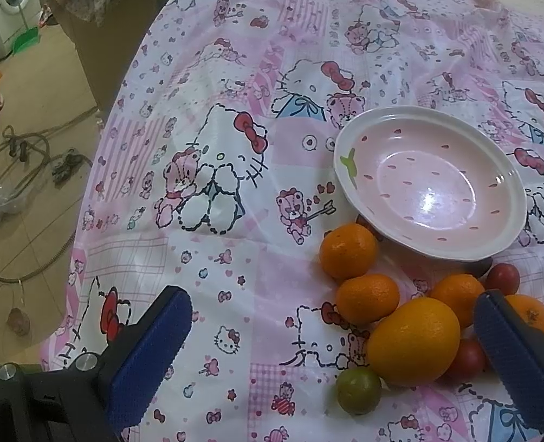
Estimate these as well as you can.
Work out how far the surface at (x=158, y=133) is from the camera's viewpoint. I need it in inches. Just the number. 13
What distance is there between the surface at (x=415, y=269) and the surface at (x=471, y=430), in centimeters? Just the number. 14
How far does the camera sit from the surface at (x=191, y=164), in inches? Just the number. 11
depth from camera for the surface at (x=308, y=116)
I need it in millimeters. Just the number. 331
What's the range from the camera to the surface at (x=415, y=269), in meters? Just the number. 0.25
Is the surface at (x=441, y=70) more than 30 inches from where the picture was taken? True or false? false
